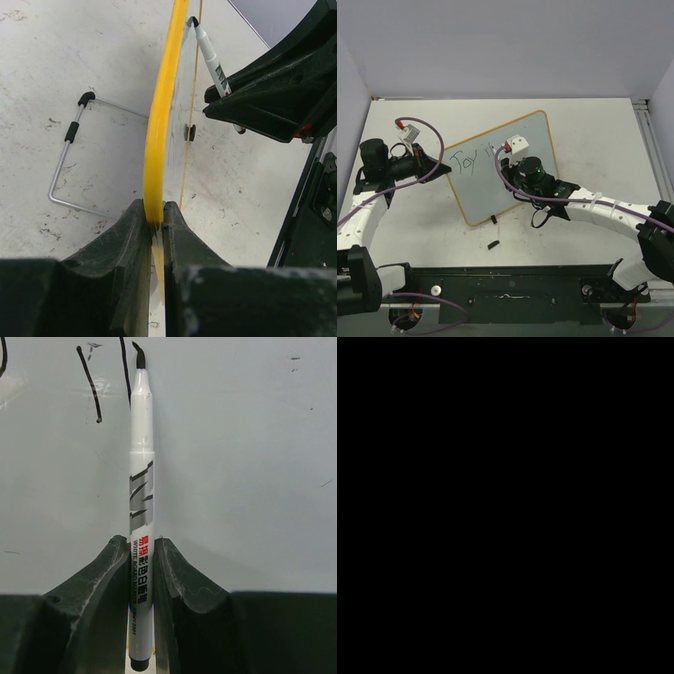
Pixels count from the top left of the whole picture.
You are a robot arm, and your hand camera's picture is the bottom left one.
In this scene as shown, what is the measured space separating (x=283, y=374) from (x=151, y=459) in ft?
0.18

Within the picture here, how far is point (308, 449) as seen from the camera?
13.0 cm

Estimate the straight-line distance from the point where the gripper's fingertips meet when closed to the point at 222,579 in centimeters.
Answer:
6.4

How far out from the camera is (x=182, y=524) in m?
0.16

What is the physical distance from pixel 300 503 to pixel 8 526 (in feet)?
0.52

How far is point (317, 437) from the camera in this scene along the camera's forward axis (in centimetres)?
12.7

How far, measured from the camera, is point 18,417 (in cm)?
12.9

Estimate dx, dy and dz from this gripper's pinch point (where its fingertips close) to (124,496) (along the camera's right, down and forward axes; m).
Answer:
(-0.009, -0.022, 0.003)

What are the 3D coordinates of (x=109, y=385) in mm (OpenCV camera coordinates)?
(-23, -47, 118)

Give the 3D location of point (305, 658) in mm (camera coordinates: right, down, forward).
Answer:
(13, 14, 29)

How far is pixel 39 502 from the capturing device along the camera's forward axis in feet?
0.52

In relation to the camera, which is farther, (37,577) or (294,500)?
(37,577)

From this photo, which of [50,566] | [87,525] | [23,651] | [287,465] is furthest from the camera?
[50,566]

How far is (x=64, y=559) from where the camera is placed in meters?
0.19

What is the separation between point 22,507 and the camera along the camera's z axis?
0.16 metres

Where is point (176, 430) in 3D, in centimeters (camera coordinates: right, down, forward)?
(0.3, -3.1, 12.8)

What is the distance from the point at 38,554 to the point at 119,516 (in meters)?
0.07

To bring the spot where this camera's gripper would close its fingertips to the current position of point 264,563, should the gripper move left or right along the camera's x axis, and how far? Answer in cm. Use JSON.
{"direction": "right", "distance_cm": 6.7}

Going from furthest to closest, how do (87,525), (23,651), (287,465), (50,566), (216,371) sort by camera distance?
(50,566) → (87,525) → (287,465) → (216,371) → (23,651)

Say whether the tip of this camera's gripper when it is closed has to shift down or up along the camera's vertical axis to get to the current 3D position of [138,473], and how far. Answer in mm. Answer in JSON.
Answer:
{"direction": "up", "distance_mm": 30}

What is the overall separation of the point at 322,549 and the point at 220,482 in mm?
70

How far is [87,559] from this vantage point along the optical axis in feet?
0.61

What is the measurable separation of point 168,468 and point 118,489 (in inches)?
1.12

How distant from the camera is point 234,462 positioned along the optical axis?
0.445 feet

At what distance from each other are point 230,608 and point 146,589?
0.09 m

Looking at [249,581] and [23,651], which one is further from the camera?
[249,581]
